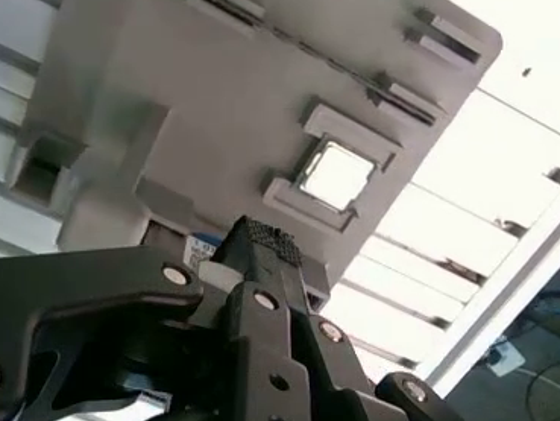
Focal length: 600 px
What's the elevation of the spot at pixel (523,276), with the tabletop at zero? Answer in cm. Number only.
0.0
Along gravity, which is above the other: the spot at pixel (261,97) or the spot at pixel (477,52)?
spot at pixel (477,52)
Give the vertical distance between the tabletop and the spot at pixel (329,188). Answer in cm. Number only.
1.7
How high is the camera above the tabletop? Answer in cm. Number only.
34.1
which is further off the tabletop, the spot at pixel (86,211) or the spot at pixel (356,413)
spot at pixel (356,413)
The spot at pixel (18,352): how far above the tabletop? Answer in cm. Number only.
27.7
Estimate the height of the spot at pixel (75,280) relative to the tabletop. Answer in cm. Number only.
25.5
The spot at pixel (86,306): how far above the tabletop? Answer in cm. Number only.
26.0
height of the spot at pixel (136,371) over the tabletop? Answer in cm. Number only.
25.5
